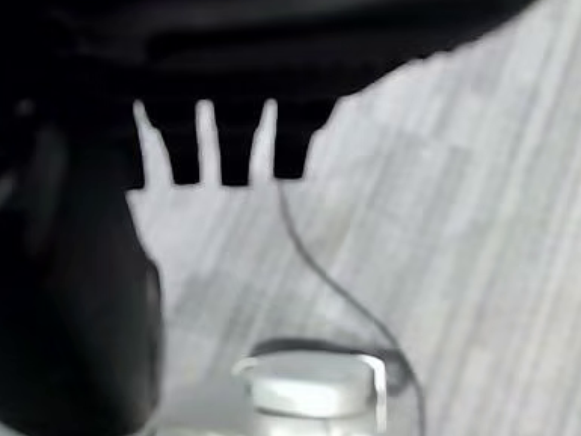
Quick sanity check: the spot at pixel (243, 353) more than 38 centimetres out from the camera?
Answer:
Yes.
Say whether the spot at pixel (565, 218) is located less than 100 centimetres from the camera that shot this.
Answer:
Yes.
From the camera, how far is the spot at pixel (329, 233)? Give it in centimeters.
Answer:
72.5
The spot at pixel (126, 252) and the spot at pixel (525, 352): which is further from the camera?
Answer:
spot at pixel (525, 352)
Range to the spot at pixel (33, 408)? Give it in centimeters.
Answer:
12.2
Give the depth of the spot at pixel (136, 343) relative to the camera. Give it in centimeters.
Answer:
12.5
